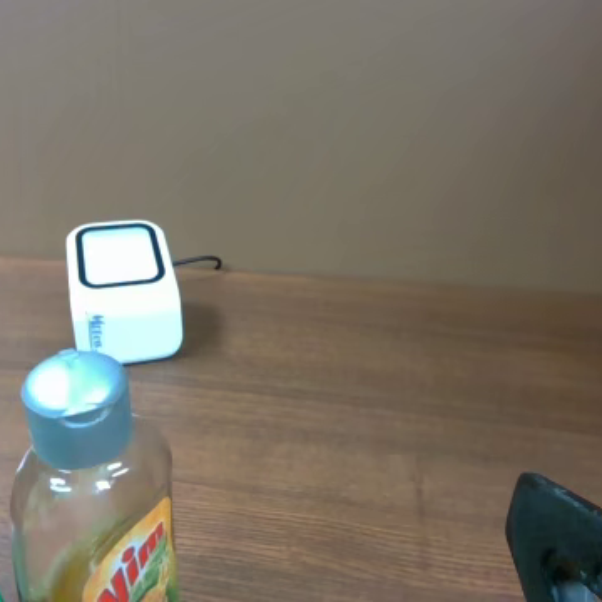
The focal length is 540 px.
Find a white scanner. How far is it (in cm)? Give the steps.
Pixel: (121, 270)
Endpoints: (71, 296), (176, 287)
Size in pixels = √((176 − 71)² + (296 − 287)²) = 105 px
True size ≈ 8.6 cm
Depth = focal length × true size ÷ size in pixels = 540 × 8.6 ÷ 105 = 44.2 cm
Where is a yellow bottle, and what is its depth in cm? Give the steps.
Pixel: (91, 495)
Endpoints: (15, 480), (169, 473)
Size in pixels = √((169 − 15)² + (480 − 473)²) = 154 px
True size ≈ 4.9 cm
Depth = focal length × true size ÷ size in pixels = 540 × 4.9 ÷ 154 = 17.2 cm
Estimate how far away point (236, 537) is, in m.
0.306
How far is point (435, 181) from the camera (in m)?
0.556
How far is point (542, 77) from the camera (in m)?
0.499
